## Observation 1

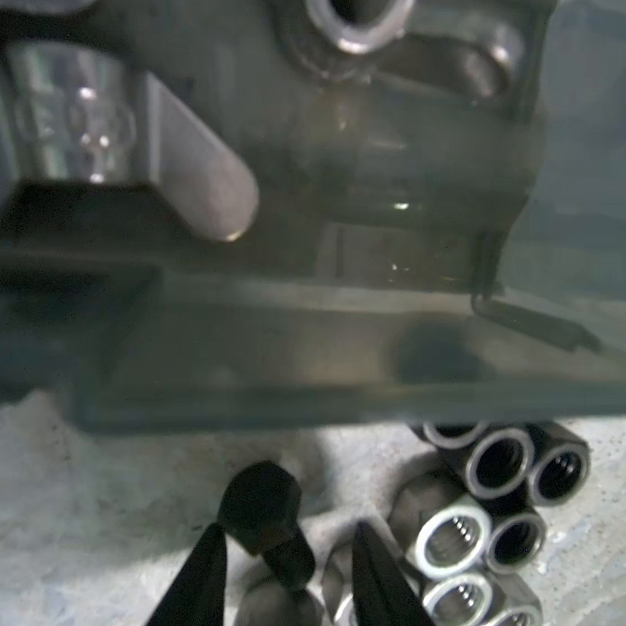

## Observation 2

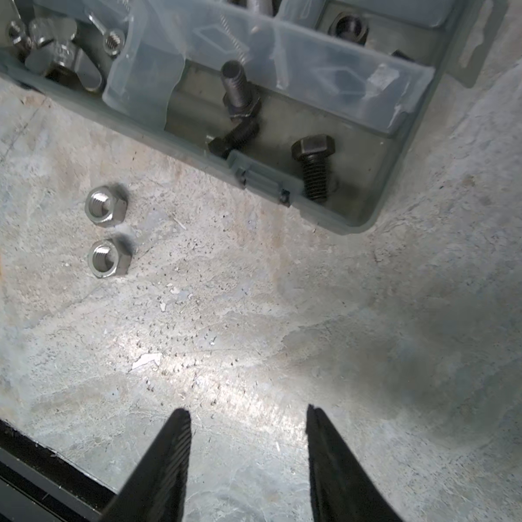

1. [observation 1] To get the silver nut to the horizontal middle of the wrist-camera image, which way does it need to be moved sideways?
Left.
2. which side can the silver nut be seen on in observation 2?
Left.
